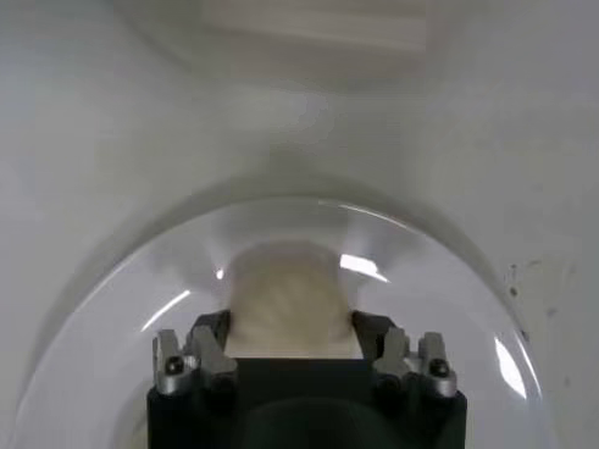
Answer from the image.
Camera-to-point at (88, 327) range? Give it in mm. approximately 217 millimetres
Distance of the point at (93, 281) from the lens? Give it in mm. approximately 239 millimetres
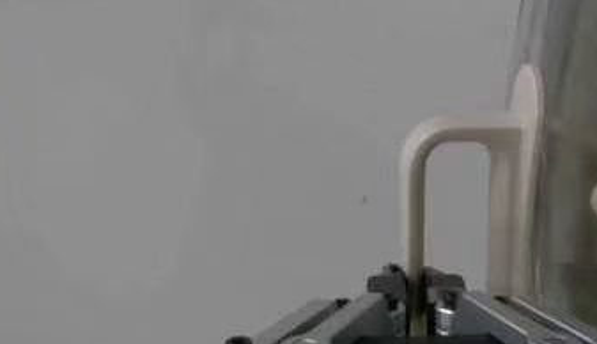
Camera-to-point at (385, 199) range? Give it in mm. approximately 510 millimetres
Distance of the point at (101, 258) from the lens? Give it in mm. approximately 562 millimetres
